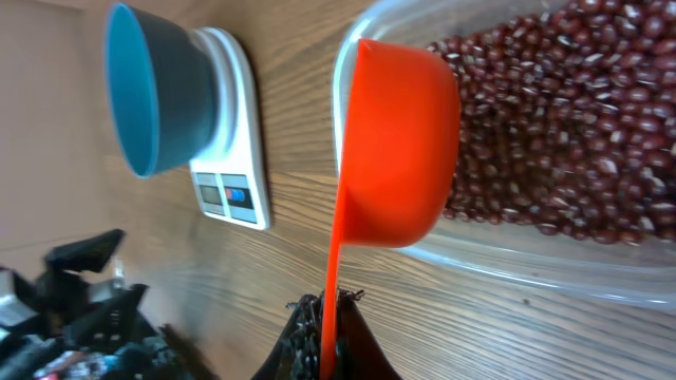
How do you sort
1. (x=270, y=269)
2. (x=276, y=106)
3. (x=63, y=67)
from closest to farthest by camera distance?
(x=276, y=106) → (x=270, y=269) → (x=63, y=67)

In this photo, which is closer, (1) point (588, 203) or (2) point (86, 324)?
(1) point (588, 203)

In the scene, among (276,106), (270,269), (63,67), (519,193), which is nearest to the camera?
(519,193)

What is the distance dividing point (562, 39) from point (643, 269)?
0.110 meters

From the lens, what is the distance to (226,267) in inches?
18.80

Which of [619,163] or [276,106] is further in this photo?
[276,106]

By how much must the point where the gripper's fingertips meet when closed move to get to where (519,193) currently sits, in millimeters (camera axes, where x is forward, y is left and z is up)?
(57, -82, 33)

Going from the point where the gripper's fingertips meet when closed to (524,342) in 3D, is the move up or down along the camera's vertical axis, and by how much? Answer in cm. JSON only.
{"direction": "down", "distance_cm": 5.5}

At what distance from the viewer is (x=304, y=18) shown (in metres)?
0.291

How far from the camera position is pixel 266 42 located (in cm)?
33.4

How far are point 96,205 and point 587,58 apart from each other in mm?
1180

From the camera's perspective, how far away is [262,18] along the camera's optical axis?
1.091 feet

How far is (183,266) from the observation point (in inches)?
24.11

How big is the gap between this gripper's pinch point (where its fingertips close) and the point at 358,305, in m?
0.211

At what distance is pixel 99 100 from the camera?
0.885 m

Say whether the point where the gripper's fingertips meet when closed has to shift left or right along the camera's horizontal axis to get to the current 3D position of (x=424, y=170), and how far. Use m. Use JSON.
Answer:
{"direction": "right", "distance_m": 0.025}

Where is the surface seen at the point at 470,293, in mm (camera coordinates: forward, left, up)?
(218, -86, -67)

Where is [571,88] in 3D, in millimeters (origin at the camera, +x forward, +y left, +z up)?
(142, -99, 42)

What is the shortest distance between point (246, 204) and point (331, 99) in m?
0.159

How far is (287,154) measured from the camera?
336 millimetres

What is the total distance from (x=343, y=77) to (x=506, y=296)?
156 mm

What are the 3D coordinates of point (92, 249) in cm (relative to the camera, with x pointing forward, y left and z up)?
(43.1, 30.8, -7.8)

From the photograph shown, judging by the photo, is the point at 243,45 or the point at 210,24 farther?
the point at 210,24

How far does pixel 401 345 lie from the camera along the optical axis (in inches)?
10.48

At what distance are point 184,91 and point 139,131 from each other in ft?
0.468

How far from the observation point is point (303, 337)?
0.221ft

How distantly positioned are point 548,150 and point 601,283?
0.077 m
